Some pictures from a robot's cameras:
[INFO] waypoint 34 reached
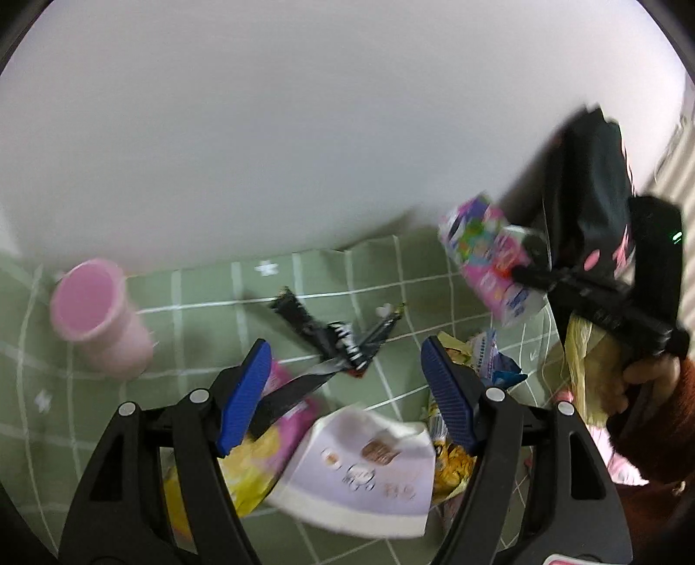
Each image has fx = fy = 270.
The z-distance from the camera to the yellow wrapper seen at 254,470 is 12.2 centimetres.
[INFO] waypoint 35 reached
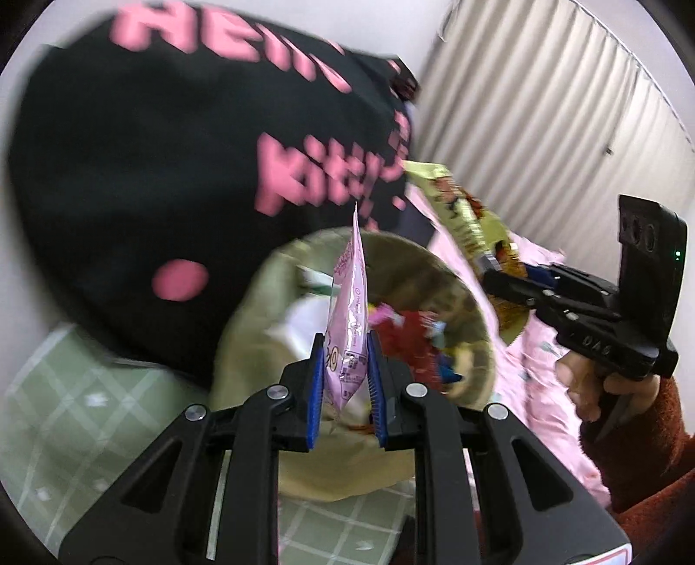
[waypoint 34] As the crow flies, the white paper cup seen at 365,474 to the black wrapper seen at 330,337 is 9.9 centimetres.
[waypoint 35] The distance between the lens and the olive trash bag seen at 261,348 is 17.2 centimetres.
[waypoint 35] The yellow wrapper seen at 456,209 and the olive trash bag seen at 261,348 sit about 16.8 centimetres from each other.
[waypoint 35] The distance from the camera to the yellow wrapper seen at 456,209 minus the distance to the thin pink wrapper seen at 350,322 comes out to 6.0 centimetres.
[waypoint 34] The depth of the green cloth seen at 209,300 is 18.6 centimetres.
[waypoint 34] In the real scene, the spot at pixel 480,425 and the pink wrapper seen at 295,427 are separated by 12.4 centimetres, point to point.
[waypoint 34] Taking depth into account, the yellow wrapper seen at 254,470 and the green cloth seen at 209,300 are 12.6 centimetres apart.
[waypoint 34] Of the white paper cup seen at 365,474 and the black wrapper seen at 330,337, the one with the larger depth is the black wrapper.
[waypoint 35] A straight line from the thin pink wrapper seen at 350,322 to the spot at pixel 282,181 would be 15.7 centimetres long.
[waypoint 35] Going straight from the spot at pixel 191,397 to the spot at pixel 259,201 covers 18.7 centimetres.
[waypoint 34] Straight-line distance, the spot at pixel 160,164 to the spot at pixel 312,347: 17.1 centimetres.
